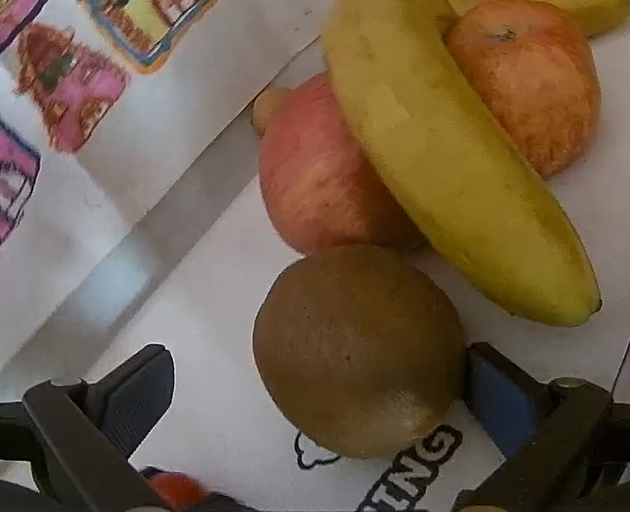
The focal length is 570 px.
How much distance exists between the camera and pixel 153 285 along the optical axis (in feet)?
0.92

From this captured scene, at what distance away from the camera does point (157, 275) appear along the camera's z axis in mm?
280

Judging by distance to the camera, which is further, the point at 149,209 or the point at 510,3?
the point at 149,209

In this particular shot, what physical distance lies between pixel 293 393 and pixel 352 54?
0.09 meters

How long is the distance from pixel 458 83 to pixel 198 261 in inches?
6.88

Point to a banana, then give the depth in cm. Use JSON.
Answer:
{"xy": [448, 149], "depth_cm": 12.7}

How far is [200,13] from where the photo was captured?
10.44 inches

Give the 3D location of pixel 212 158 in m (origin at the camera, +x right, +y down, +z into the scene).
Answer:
(-0.052, -0.050, 0.288)

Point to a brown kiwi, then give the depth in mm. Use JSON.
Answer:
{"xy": [359, 345], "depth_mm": 137}

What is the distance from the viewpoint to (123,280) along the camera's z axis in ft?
0.89

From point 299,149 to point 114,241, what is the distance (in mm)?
121

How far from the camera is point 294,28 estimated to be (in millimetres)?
305

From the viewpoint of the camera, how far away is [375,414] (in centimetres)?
13.8

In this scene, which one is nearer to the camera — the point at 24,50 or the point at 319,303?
the point at 319,303

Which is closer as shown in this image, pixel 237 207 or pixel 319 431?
pixel 319 431

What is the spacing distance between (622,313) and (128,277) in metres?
0.22

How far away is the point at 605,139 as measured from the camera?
0.19 meters

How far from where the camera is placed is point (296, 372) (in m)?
0.14

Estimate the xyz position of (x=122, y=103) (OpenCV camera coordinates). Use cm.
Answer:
(-9.0, -7.0, 24.9)
